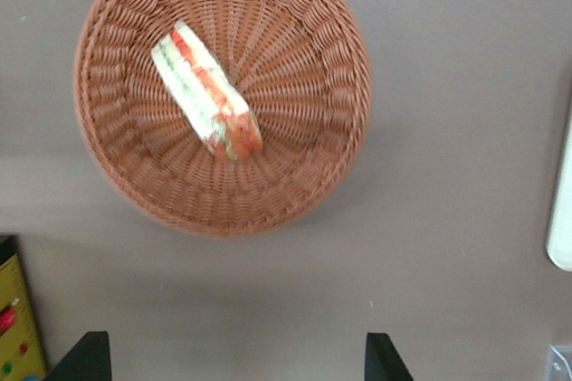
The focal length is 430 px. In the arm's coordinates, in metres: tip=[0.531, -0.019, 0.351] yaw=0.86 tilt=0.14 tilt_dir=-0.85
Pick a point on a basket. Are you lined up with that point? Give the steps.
Basket: at (282, 32)
Where the gripper would land: (266, 154)
Offset right in the image ~ 0.019 m
Offset up in the image ~ 0.128 m
Image right, in the arm's axes = (cos(yaw), sin(yaw)) = (cos(0.86), sin(0.86)) = (0.652, 0.758)
Image up, in the arm's axes = (-sin(yaw), cos(yaw)) = (-0.758, 0.652)
Move = offset right * image right + offset up * image up = 0.019 * (0.652, 0.758) + 0.128 * (-0.758, 0.652) = (-0.085, 0.098) m
Target = tip + move = (0.531, -0.019) + (-0.085, 0.098) = (0.446, 0.079) m
Distance to move = sqrt((-0.085)**2 + 0.098**2) = 0.130 m
Lined up (within 0.02 m)? 0.130 >= 0.02, so no
